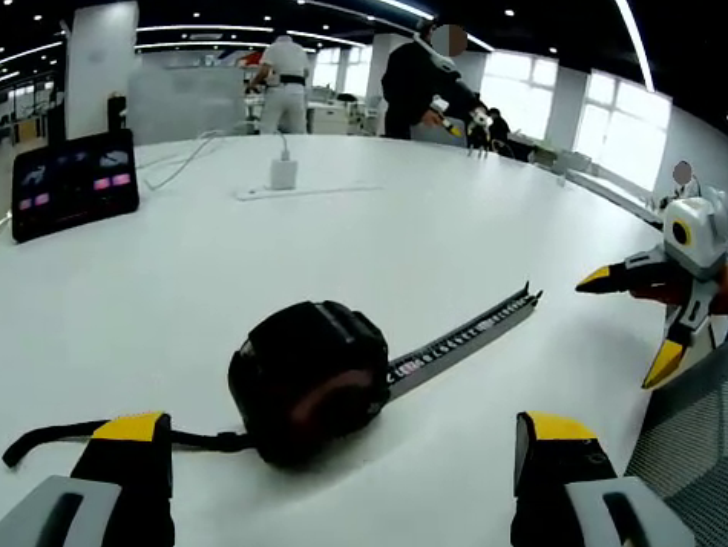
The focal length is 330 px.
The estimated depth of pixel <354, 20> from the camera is 4.867 metres.
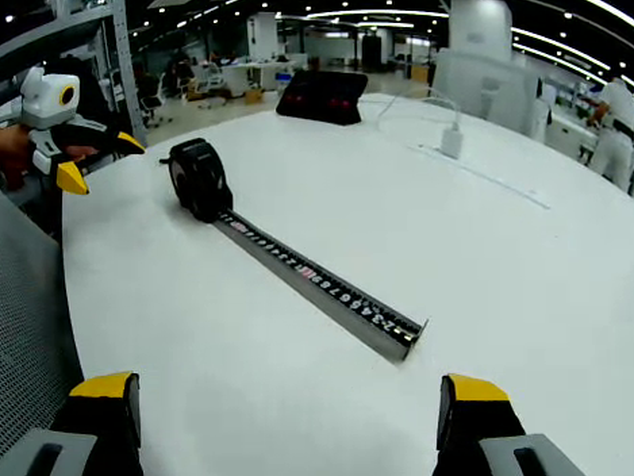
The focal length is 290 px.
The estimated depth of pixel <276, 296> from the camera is 0.217 metres.
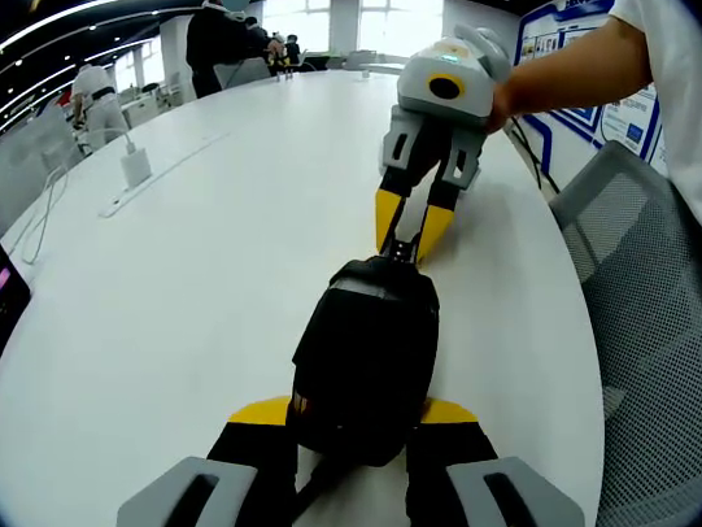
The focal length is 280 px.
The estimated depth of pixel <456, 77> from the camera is 0.146 metres.
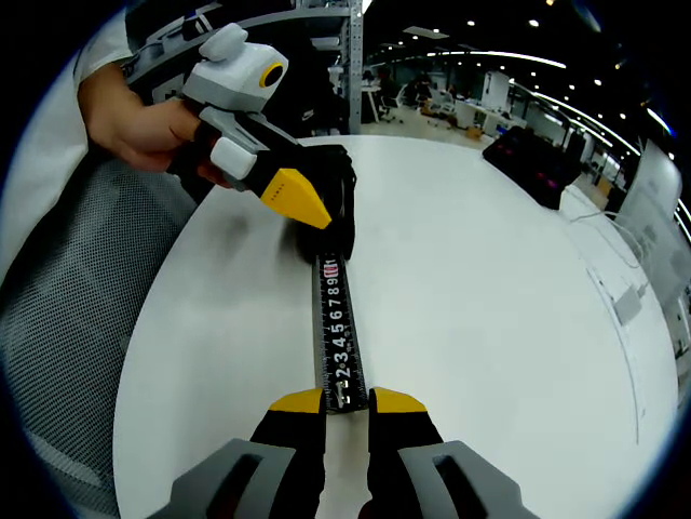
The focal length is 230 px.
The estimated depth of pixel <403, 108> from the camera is 3.670 metres.
